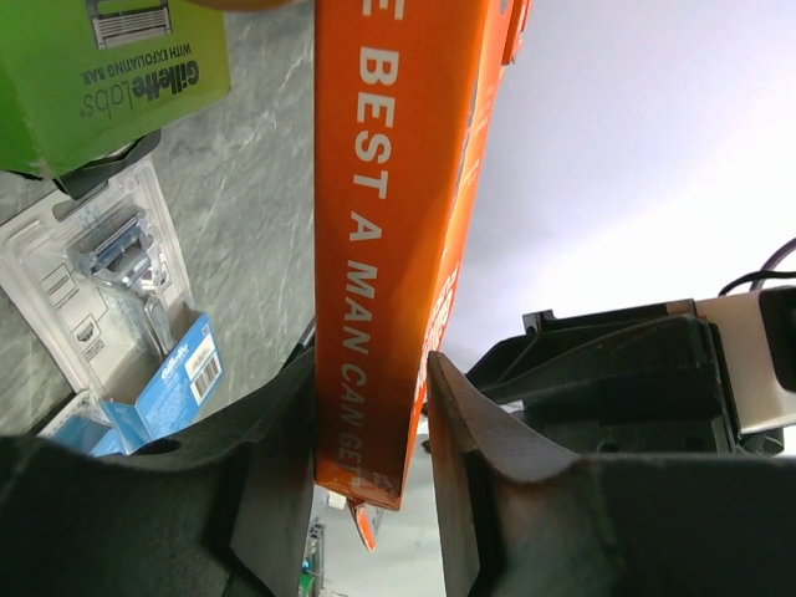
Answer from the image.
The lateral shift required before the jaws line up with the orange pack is 0.8cm to the right.
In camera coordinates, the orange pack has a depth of 7.6cm.
